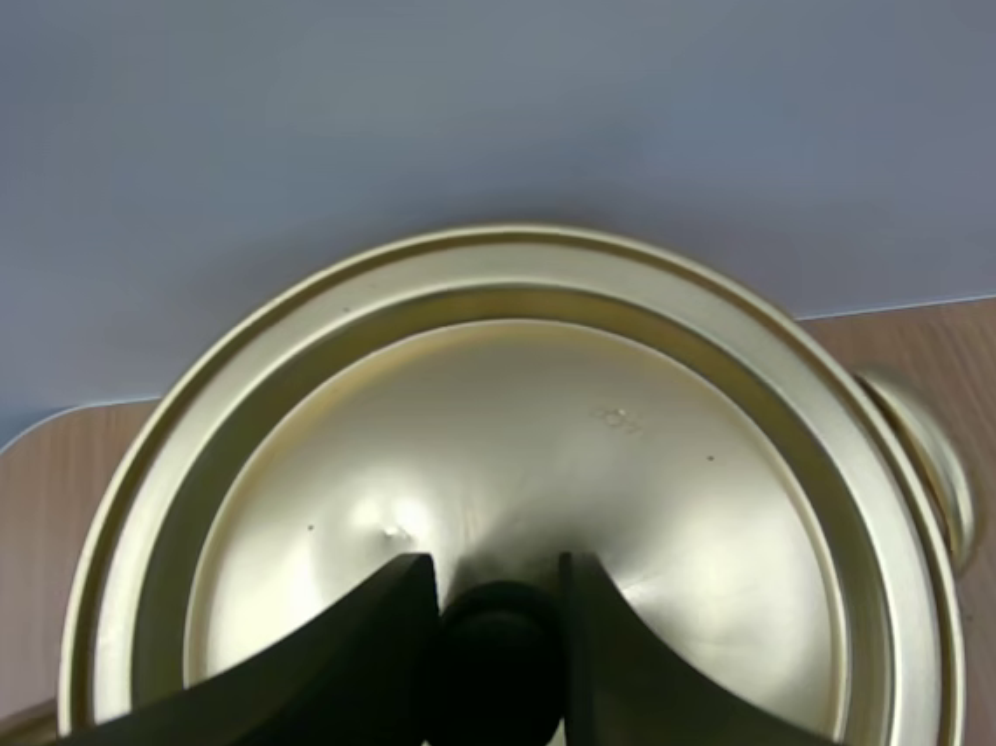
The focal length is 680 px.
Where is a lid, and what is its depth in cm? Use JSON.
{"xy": [491, 400], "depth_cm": 15.2}
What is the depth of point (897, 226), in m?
0.181
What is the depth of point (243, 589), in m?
0.147
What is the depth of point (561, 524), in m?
0.146
